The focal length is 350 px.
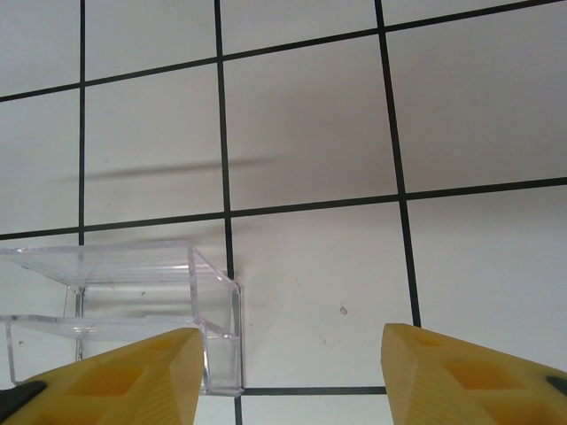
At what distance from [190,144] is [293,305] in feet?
0.380

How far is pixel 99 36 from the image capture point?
0.240 m

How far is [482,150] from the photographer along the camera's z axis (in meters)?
0.185

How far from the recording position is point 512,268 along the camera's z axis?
0.578 ft

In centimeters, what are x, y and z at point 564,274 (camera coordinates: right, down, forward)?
(13.9, 2.9, 17.2)

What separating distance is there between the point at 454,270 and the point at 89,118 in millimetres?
245

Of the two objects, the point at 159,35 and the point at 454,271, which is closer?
the point at 454,271

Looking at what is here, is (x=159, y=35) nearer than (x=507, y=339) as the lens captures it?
No

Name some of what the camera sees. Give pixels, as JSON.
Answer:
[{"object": "clear box", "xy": [125, 310]}]

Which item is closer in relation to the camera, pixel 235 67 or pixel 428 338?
pixel 428 338

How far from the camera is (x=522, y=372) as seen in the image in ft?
0.207

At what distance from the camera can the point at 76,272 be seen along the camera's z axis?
0.201 metres

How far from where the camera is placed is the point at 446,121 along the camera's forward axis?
0.625 feet

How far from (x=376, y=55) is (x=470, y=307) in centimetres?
14.9

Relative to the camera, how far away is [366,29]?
8.09 inches

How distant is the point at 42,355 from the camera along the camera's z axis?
0.719ft

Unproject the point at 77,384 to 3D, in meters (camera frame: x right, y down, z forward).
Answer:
(-0.038, 0.031, 0.064)

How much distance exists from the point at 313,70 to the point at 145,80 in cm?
11.1
